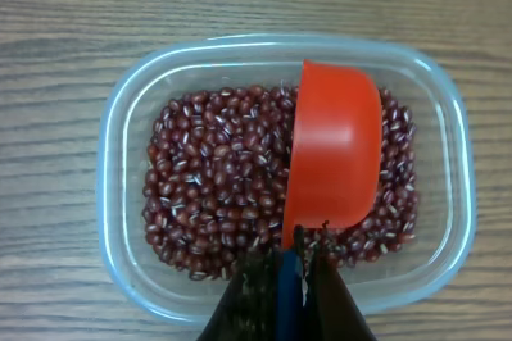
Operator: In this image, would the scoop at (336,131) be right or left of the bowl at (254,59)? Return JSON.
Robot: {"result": "right"}
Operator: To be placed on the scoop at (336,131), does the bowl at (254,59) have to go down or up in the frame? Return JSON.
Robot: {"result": "down"}
